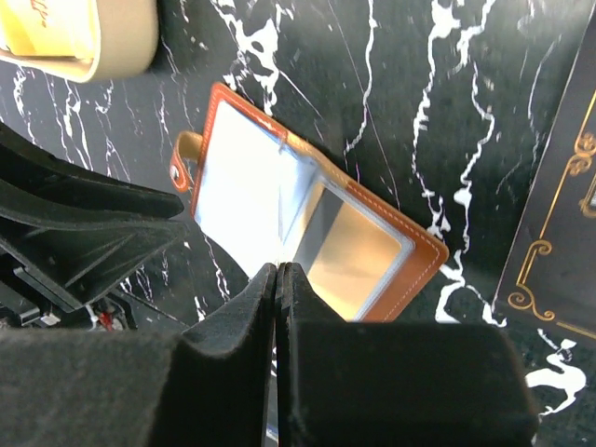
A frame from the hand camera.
Operator: Compare the depth of point (339, 240) and point (208, 307); which is closer to the camera?
Robot: point (339, 240)
Operator: How far is point (256, 54) away from point (290, 153), in cm? Just the number.
Robot: 5
Operator: Between point (187, 306) and point (256, 54), which is at greater depth?
Robot: point (187, 306)
Operator: how far between point (339, 240) and point (187, 306)
In cm, please. Just the number.
Robot: 21
Operator: please estimate depth for point (469, 266)
In cm, please. Just the number.
Robot: 17
Operator: Please determine whether point (290, 153) is closer to the camera than point (420, 20).
Robot: No
